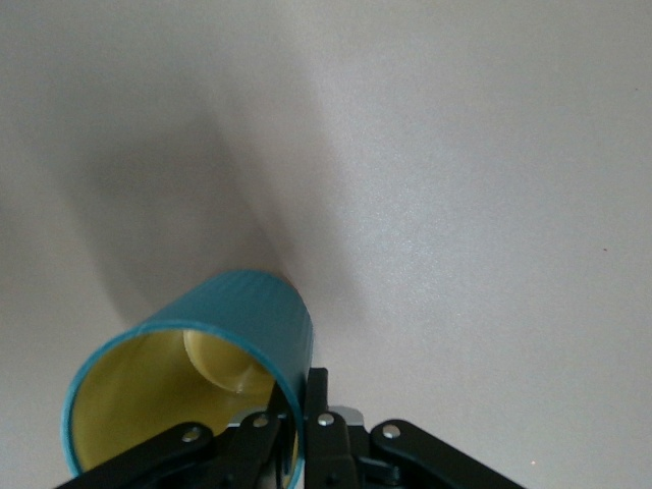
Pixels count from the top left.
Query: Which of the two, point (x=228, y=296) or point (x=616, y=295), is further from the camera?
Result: point (x=616, y=295)
